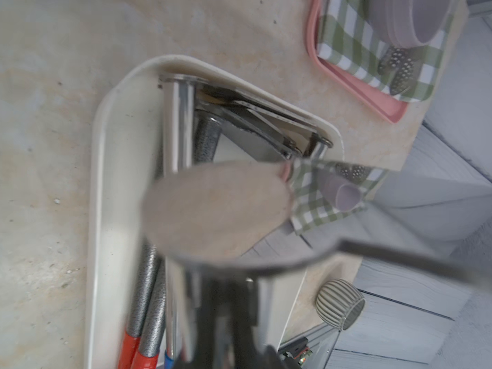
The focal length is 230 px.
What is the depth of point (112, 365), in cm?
27.7
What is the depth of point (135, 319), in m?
0.242
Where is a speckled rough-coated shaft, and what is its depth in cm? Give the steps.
Position in the image: (154, 324)
Endpoints: (146, 356), (165, 282)
Size in the image = √((165 - 146)² + (356 - 282)²) = 76 px
True size ≈ 8.0 cm
Distance = focal length · true size / size in the image = 230 · 8.0 / 76 = 24.2 cm
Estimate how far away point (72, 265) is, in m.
0.217
